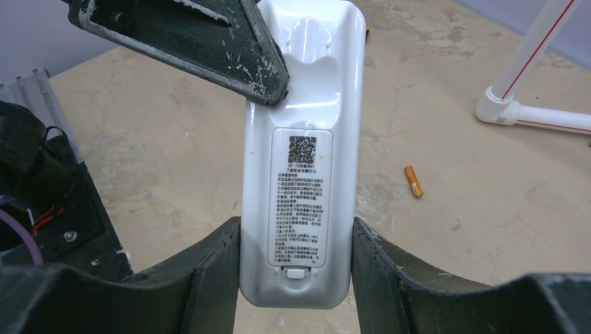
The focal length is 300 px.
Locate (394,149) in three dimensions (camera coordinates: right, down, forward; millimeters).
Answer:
(129, -30, 420)

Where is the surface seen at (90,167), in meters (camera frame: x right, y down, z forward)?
(-0.305, -0.006, 0.435)

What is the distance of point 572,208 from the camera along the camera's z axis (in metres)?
0.363

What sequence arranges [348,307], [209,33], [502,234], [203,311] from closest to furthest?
1. [203,311]
2. [209,33]
3. [348,307]
4. [502,234]

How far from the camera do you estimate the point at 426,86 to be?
475mm

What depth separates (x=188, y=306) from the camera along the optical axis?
7.1 cm

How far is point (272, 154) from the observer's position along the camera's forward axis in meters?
0.117

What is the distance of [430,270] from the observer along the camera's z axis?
0.083 metres

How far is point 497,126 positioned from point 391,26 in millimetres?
265

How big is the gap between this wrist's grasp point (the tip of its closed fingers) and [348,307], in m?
0.220

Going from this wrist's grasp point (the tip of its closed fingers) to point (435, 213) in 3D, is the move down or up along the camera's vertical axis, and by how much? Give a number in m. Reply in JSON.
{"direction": "down", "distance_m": 0.026}

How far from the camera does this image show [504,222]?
1.180 ft

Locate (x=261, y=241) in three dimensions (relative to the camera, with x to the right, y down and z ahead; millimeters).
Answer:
(-16, 28, 119)

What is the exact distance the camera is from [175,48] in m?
0.115

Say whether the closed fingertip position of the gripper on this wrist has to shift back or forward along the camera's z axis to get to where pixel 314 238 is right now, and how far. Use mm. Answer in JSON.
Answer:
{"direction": "back", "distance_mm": 29}

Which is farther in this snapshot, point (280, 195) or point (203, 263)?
point (280, 195)

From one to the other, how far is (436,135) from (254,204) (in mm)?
379

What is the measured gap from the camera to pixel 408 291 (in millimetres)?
68

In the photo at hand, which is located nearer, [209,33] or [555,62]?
[209,33]

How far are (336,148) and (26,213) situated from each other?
446mm

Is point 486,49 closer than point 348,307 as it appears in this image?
No

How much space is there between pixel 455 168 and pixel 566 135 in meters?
0.170

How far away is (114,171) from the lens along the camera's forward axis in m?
0.429

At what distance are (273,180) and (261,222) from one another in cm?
1.7

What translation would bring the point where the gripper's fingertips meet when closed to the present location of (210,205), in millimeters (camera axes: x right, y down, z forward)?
(-116, 19, 246)

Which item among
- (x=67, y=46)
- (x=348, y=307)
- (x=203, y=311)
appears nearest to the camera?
(x=203, y=311)

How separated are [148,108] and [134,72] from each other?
9.8 cm
